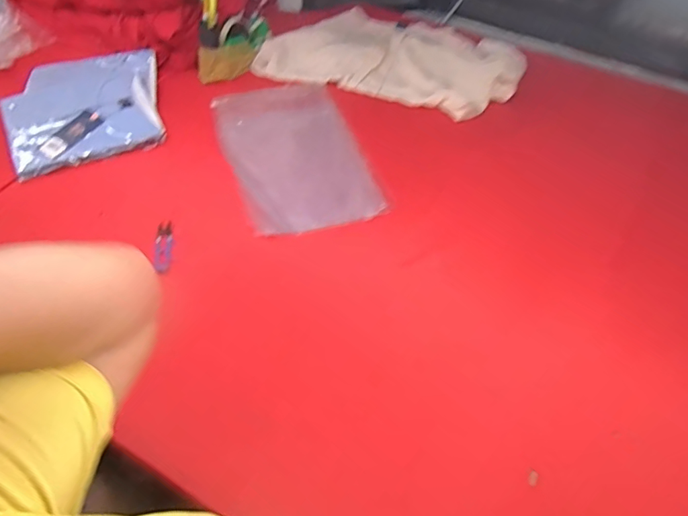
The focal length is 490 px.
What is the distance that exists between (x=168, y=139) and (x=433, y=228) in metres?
0.509

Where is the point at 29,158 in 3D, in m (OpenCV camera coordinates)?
(-0.547, -0.172, 0.803)

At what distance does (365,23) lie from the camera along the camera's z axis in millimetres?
1198

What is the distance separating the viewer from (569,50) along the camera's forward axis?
1417mm

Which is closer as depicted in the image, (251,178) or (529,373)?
(529,373)

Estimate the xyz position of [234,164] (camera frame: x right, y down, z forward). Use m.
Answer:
(-0.194, -0.165, 0.846)

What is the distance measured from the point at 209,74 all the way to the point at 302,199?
417 millimetres

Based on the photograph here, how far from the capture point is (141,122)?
0.883 metres

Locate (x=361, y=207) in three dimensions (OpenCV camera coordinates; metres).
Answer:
(0.028, -0.084, 0.810)

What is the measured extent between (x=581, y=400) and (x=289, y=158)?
58.8cm

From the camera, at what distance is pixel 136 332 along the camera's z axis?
28.7 cm

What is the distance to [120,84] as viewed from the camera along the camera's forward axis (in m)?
0.938

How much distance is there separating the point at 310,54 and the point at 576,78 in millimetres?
589

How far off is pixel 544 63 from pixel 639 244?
1.676ft

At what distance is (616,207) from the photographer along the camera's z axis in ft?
2.981

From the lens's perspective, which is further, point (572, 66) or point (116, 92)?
point (572, 66)

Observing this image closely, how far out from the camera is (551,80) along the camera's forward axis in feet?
3.637

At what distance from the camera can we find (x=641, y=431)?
2.132 feet

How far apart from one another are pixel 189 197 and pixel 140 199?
82mm

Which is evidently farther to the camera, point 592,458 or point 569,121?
point 569,121

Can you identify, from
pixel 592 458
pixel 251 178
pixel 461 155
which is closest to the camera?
pixel 592 458

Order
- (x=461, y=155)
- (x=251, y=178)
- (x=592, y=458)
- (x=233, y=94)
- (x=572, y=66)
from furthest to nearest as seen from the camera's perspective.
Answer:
(x=572, y=66), (x=233, y=94), (x=461, y=155), (x=251, y=178), (x=592, y=458)

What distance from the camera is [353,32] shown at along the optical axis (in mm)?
1162
